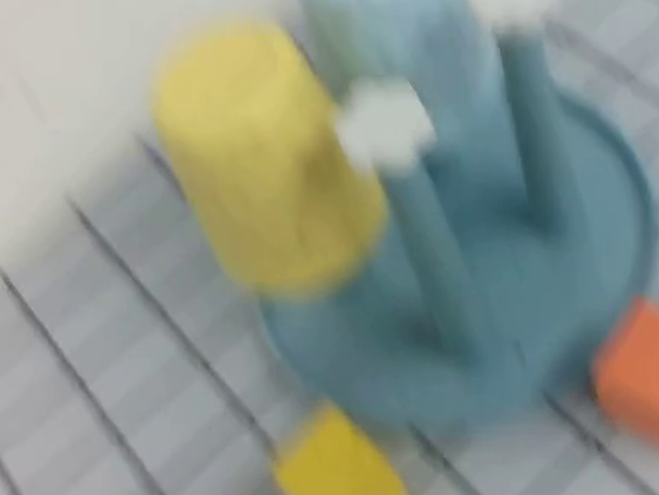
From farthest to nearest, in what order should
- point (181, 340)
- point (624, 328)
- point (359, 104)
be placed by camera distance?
point (181, 340), point (624, 328), point (359, 104)

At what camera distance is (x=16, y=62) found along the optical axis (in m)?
0.52

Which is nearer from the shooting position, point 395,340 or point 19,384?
point 395,340

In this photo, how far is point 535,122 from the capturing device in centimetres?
39.5

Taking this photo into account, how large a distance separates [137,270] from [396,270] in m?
0.14

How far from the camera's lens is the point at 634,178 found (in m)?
0.47

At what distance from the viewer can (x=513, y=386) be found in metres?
0.43

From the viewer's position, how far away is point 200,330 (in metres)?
0.51

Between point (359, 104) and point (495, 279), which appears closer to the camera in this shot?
point (359, 104)

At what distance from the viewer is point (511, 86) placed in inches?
15.03

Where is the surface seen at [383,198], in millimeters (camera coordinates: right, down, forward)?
(21, -19, 403)

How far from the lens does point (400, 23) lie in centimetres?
36.5

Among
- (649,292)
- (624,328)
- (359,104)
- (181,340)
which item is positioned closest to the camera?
(359,104)

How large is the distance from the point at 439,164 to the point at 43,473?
0.23m

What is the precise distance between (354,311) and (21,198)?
19.8 cm

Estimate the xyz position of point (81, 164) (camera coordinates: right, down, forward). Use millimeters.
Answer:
(-133, -45, 577)

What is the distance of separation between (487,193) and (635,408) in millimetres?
134

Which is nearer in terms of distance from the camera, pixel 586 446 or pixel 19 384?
pixel 586 446

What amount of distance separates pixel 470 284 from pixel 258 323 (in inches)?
4.85

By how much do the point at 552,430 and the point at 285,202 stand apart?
0.486ft

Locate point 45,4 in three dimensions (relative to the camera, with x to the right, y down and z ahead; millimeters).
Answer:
(-136, -117, 519)

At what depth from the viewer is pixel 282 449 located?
45.7 centimetres

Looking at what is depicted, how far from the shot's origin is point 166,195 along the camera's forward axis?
56.9 cm
